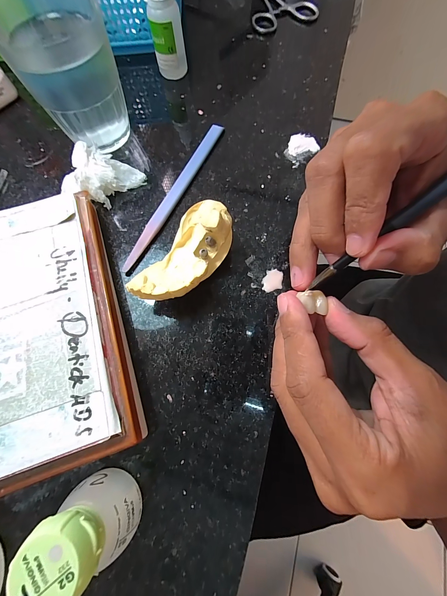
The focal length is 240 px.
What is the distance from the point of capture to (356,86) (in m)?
1.095

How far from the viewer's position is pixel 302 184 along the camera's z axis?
17.5 cm

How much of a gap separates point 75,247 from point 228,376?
0.114m

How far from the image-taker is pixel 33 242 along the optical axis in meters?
0.139

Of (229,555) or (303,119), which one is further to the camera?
(303,119)

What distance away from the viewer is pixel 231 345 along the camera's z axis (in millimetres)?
140

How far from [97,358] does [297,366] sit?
3.69 inches

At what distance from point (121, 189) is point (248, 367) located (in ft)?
0.502

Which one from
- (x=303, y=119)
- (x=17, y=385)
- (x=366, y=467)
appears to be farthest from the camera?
(x=303, y=119)

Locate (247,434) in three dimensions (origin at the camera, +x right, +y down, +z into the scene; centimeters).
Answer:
(1.2, 7.0, 12.5)

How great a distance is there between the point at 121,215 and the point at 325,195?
0.437 ft

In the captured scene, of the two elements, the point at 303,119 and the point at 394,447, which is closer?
the point at 394,447

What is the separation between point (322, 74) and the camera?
0.693 ft

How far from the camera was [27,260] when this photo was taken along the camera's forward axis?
13.5 cm

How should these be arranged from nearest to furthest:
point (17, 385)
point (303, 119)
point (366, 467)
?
point (366, 467) → point (17, 385) → point (303, 119)

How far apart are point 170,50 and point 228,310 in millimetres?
217

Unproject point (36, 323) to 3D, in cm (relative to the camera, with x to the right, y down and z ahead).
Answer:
(-9.5, 1.3, 12.3)

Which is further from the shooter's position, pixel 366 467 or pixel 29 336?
pixel 29 336

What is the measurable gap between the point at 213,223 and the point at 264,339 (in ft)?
0.232

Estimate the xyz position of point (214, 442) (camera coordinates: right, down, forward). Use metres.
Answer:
(-0.005, 0.073, 0.123)

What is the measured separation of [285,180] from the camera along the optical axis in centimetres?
17.7

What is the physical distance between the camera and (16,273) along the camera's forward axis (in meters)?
0.133

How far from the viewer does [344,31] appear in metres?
0.229
